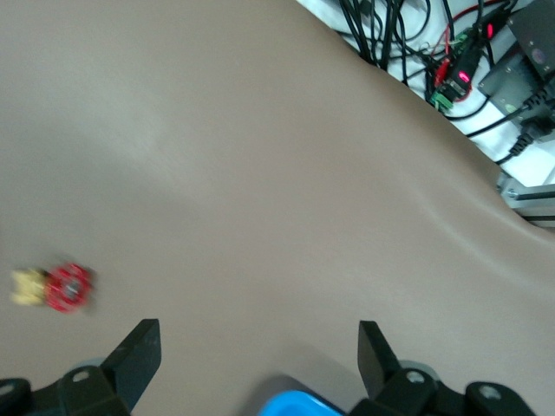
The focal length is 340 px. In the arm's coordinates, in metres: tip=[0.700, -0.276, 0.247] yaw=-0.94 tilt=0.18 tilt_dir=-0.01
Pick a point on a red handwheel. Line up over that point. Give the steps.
Red handwheel: pixel (68, 283)
Where the gripper would land: (250, 275)
Error right in the picture ≈ -0.194 m
Error up in the picture ≈ 0.002 m
Picture right, in the arm's axes = (cos(yaw), sin(yaw)) = (cos(-0.94), sin(-0.94)) = (0.590, -0.808)
Picture up, in the arm's axes = (-sin(yaw), cos(yaw)) = (0.808, 0.590)
Move = error right × picture right + error up × picture up = -0.194 × (0.590, -0.808) + 0.002 × (0.808, 0.590) = (-0.113, 0.158) m
New position = tip + move = (0.700, -0.276) + (-0.113, 0.158) = (0.587, -0.118) m
Length of the move = √((-0.113)² + 0.158²) = 0.194 m
Already lined up (within 0.02 m)? 0.194 ≥ 0.02, so no
